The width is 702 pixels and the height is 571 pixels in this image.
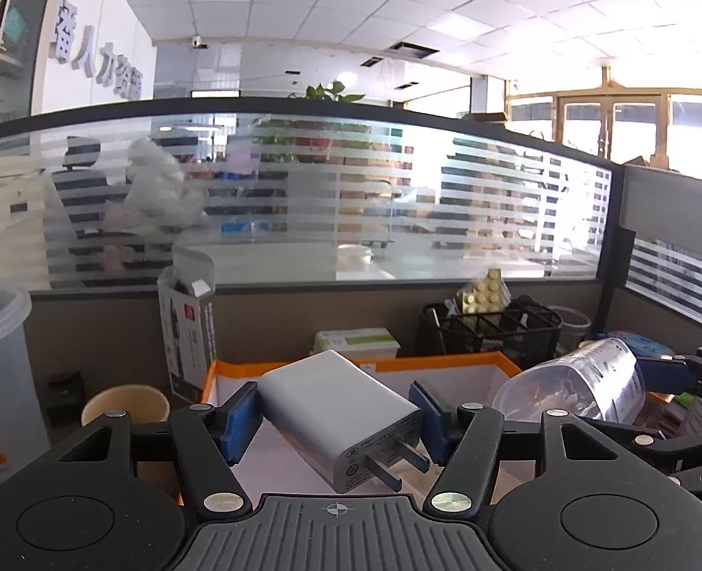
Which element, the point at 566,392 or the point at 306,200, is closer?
the point at 566,392

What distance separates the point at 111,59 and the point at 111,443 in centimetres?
355.0

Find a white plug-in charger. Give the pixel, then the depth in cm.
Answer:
(337, 416), 11.5 cm

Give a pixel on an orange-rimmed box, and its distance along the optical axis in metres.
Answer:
[451,365], 0.372 metres

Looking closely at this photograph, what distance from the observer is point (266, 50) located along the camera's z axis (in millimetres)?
4297

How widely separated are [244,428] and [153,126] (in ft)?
1.250

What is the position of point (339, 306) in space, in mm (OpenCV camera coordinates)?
(-14, 26, 483)

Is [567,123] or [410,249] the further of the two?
[567,123]

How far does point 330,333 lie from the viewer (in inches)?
19.03

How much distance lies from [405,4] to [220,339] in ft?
12.177

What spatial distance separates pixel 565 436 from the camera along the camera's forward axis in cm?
8.0

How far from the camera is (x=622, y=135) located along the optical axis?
10.936 ft

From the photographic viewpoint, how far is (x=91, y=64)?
198.0 centimetres

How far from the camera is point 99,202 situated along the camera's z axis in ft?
1.211

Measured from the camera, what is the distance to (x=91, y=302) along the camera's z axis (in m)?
0.389

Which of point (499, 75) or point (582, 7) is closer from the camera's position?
point (582, 7)

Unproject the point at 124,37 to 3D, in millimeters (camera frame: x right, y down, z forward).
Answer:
(-2025, -2267, 2534)

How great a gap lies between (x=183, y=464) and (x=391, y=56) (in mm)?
5441

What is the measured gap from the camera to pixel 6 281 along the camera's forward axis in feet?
1.155
